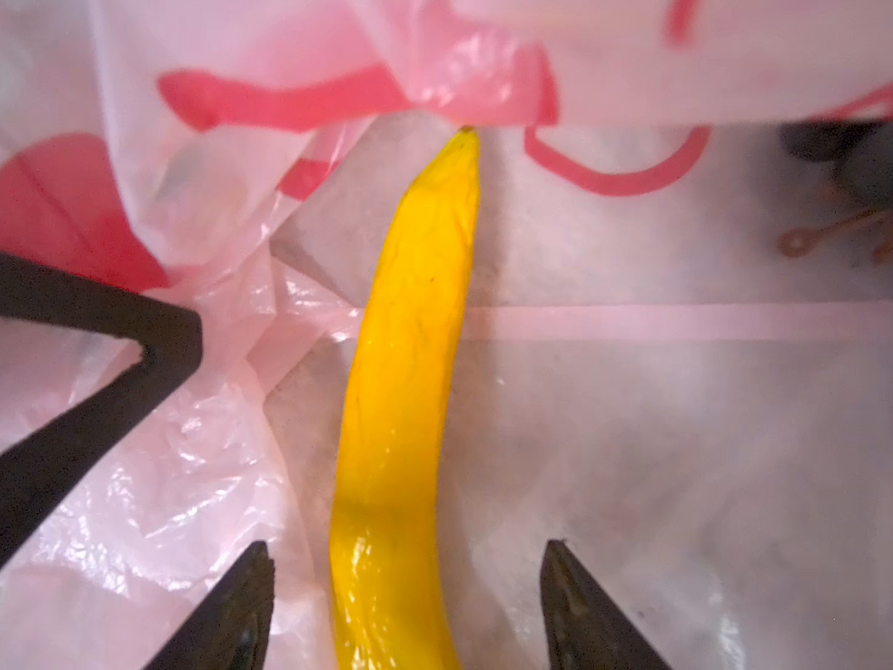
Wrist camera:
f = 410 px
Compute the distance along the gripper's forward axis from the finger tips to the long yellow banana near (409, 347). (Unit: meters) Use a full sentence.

The approach depth from the fingertips to the long yellow banana near (409, 347) is about 0.031m.

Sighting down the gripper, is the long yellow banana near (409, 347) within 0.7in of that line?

No

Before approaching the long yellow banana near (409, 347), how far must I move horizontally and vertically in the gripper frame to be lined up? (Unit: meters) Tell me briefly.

Move 0.003m right and 0.035m up.

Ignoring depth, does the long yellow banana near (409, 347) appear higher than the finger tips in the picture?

Yes.

